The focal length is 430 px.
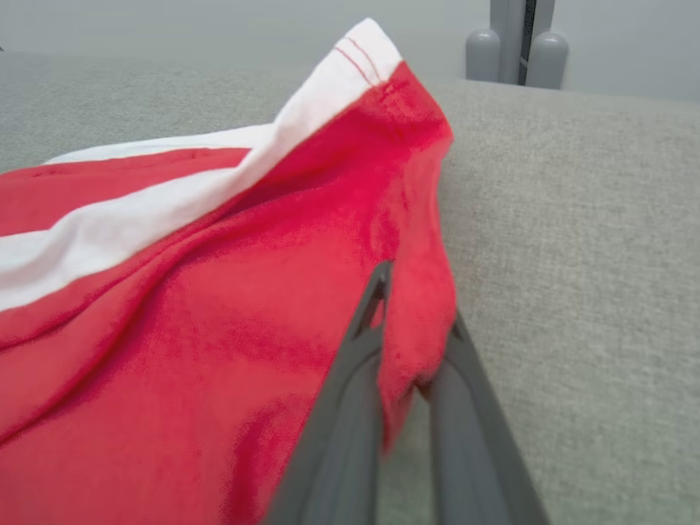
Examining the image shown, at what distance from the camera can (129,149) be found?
0.207 meters

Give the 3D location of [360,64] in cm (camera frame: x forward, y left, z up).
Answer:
(14.0, -0.3, 6.5)

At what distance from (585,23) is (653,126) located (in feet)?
0.977

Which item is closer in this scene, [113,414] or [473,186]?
[113,414]

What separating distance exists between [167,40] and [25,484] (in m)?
0.668

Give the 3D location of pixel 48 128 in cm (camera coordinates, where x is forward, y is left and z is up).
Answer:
(24.7, 16.1, 7.2)

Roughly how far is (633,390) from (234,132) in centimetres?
18.2

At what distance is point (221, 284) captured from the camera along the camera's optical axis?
0.147 metres

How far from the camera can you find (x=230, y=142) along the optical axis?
7.55 inches

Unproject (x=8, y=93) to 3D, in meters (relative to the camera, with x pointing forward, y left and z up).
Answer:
(0.283, 0.210, 0.104)

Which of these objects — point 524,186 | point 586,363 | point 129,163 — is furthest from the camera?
point 129,163

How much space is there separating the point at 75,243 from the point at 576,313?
0.173 m

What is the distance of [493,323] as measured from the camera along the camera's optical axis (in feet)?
0.433

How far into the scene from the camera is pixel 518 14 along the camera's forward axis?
418 millimetres

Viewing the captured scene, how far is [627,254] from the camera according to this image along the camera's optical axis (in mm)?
140

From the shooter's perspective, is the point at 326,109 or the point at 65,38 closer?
the point at 326,109

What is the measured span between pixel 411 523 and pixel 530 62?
0.486 metres

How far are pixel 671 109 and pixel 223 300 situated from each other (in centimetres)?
21.5

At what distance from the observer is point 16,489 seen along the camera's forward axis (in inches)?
4.83

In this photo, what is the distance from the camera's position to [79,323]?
0.148 m

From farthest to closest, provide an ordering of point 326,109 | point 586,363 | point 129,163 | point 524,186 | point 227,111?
1. point 227,111
2. point 129,163
3. point 524,186
4. point 326,109
5. point 586,363

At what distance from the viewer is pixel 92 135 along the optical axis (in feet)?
0.775

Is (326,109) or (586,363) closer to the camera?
(586,363)
